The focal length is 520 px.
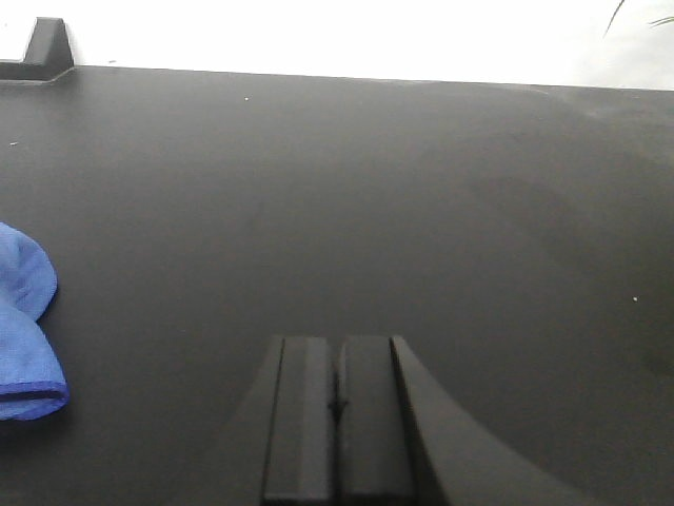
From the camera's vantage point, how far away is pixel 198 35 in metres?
0.806

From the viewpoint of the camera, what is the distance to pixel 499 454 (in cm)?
7.4

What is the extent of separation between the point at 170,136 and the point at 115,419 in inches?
14.89

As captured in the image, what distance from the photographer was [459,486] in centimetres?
6.6

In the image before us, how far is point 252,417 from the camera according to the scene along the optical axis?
8.5 centimetres

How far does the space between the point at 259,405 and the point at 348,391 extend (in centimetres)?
1.6

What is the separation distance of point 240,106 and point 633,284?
0.488m

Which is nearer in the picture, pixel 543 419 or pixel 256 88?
pixel 543 419

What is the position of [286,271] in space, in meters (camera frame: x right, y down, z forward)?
(-0.037, 0.028, 0.385)

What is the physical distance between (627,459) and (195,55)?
77.4 cm

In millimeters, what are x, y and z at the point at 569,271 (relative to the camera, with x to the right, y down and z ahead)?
(177, 29, 401)

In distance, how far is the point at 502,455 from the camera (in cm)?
7.3

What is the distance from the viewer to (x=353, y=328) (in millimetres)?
337

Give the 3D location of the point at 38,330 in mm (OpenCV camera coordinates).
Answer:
(-163, 53, 289)

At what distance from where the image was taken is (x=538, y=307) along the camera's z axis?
363mm

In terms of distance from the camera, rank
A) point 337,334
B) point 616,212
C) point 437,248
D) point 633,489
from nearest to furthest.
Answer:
point 633,489 → point 337,334 → point 437,248 → point 616,212

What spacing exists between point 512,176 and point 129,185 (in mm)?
375

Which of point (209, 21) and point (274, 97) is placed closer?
point (274, 97)

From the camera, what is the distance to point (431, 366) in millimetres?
313

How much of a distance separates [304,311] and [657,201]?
371 mm

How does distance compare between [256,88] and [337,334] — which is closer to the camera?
[337,334]

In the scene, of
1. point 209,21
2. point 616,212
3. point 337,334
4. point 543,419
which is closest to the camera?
point 543,419

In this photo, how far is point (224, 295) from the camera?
359 mm
